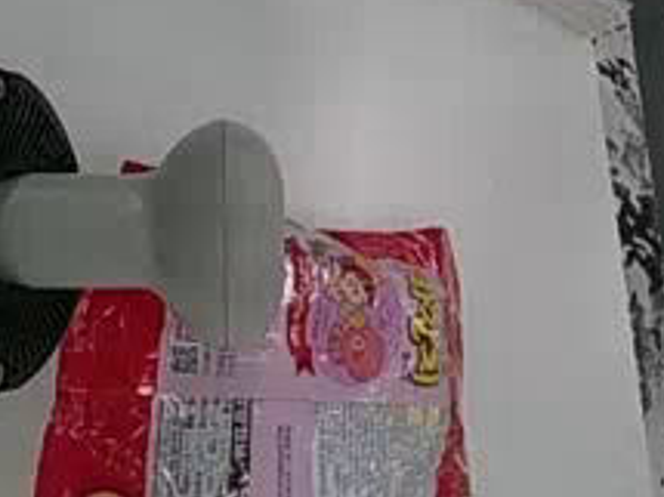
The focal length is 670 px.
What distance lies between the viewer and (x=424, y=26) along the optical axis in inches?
19.98

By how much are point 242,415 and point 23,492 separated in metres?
0.10

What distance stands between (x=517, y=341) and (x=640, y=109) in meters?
2.02

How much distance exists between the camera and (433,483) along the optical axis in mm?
371

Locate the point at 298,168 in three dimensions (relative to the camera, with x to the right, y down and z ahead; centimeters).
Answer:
(-2.1, -4.8, 40.0)

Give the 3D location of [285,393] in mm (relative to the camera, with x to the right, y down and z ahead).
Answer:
(-20, 62, 291)

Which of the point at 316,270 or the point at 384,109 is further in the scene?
the point at 384,109

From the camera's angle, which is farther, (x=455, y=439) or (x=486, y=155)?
(x=486, y=155)

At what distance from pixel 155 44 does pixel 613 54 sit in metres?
2.17

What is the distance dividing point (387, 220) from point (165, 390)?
210 mm

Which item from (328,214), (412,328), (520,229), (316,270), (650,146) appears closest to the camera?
(316,270)

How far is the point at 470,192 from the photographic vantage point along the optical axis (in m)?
0.48

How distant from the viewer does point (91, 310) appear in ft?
0.87

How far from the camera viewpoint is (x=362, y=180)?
42.9 centimetres

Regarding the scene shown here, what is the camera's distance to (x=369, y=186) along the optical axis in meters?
0.43

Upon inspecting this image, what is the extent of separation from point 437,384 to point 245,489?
0.13 m

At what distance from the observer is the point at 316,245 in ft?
1.08

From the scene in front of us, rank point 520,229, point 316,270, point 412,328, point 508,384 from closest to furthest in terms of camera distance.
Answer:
point 316,270
point 412,328
point 508,384
point 520,229

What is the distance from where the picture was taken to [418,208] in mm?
451

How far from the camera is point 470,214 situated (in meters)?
0.48

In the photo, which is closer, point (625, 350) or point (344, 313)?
point (344, 313)

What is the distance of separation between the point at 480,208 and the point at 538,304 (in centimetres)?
8.1

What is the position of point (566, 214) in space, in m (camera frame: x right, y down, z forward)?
(0.184, -0.027, 0.542)
